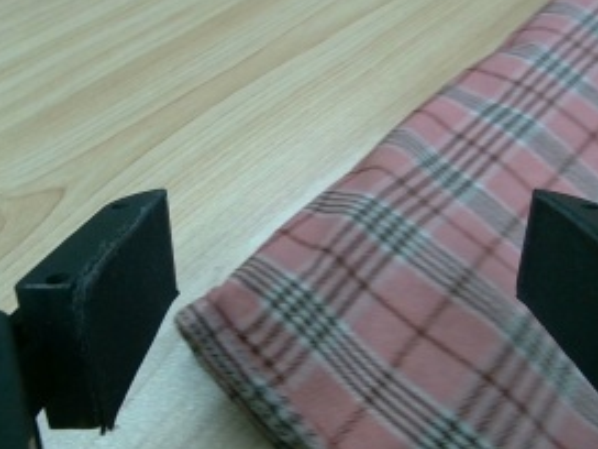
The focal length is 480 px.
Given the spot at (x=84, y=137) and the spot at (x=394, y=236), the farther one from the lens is the spot at (x=84, y=137).
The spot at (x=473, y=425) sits 10.8 cm from the camera.
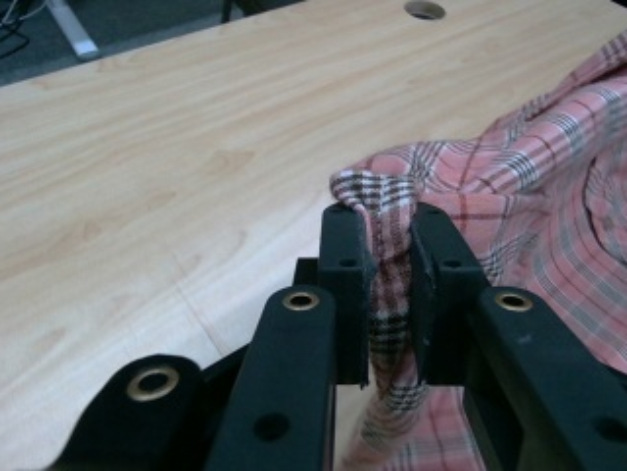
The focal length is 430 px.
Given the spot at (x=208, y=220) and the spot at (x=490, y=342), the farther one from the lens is the spot at (x=208, y=220).
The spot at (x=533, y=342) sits 6.3 cm from the camera.
